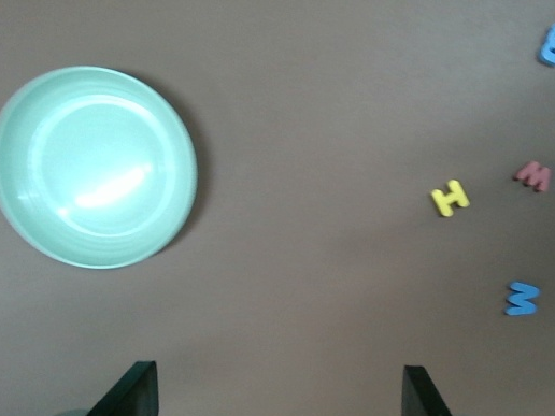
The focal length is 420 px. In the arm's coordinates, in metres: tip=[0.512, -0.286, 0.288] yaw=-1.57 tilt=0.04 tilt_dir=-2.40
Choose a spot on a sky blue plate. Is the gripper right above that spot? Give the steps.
Sky blue plate: at (91, 158)
Spot straight below the gripper: (290, 253)
Error right in the image ≈ -0.203 m
Error up in the image ≈ 0.106 m
Image right, in the arm's axes = (cos(yaw), sin(yaw)) = (cos(-1.57), sin(-1.57)) = (0.001, -1.000)
Image up, in the arm's axes = (-sin(yaw), cos(yaw)) = (1.000, 0.001)
Move = error right × image right + error up × image up = -0.203 × (0.001, -1.000) + 0.106 × (1.000, 0.001) = (0.106, 0.203) m
New position = tip + move = (0.512, -0.286) + (0.106, 0.203) = (0.618, -0.083) m
Distance to move = √(0.106² + 0.203²) = 0.229 m
Lined up (within 0.02 m)? 0.229 ≥ 0.02, so no
